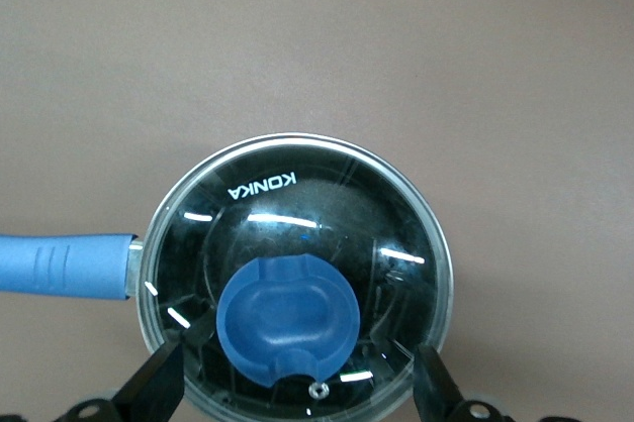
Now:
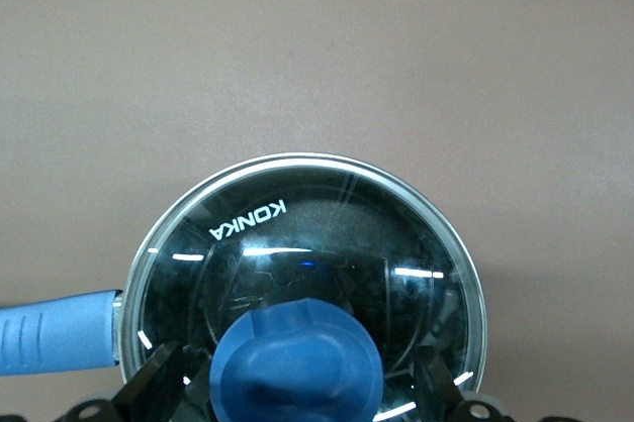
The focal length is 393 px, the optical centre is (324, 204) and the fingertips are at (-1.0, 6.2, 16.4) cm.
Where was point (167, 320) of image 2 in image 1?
[181, 261]
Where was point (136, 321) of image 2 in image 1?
[153, 261]
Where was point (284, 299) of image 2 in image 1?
[285, 254]
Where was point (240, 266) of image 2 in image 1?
[250, 223]
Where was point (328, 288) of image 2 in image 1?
[319, 251]
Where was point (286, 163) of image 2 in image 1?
[299, 141]
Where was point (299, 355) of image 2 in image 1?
[293, 300]
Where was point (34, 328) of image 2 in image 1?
[62, 257]
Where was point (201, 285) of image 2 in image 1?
[211, 236]
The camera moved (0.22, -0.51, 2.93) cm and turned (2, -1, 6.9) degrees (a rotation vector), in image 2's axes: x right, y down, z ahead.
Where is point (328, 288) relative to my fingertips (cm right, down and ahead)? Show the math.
Match in image 1: (319, 251)
Lens distortion: small
With the camera's turn undone = (319, 251) rotated by (-2, 1, -6.9) degrees = (332, 265)
Disparity in y = 265 − 288 = -23 px
Pixels from centre = 265 − 204 = 61 px
Depth = (focal length × move down − pixels from centre × move ahead) ÷ disparity = (393 × (-0.51) − 61 × 2.93) ÷ (-23) = (-200.43 − 178.73) ÷ (-23) = -379.16 ÷ (-23) = 16.5 cm
Right of the camera = (x − centre x) × depth ÷ focal length = (328 − 324) × 16.5 ÷ 393 = 0.2 cm
Down from the camera = (y − centre y) × depth ÷ focal length = (288 − 204) × 16.5 ÷ 393 = 3.5 cm
Offset = (right, down, depth) − fingertips = (0.2, 3.5, 16.5) − (-1.0, 6.2, 16.4) = (1.2, -2.7, 0.1) cm
Would the fingertips close on that exact spot? no
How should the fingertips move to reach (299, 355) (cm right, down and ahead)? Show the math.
Match in image 1: (293, 300)
Lens distortion: small
With the camera's turn undone = (293, 300) rotated by (-2, 1, -6.9) degrees = (312, 317)
Disparity in y = 317 − 355 = -38 px
Pixels from centre = 317 − 204 = 113 px
Depth = (focal length × move down − pixels from centre × move ahead) ÷ disparity = (393 × (-0.51) − 113 × 2.93) ÷ (-38) = (-200.43 − 331.09) ÷ (-38) = -531.52 ÷ (-38) = 14.0 cm
Right of the camera = (x − centre x) × depth ÷ focal length = (299 − 324) × 14.0 ÷ 393 = -0.9 cm
Down from the camera = (y − centre y) × depth ÷ focal length = (355 − 204) × 14.0 ÷ 393 = 5.4 cm
Offset = (right, down, depth) − fingertips = (-0.9, 5.4, 14.0) − (-1.0, 6.2, 16.4) = (0.1, -0.8, -2.4) cm
Would the fingertips close on that exact spot? maybe
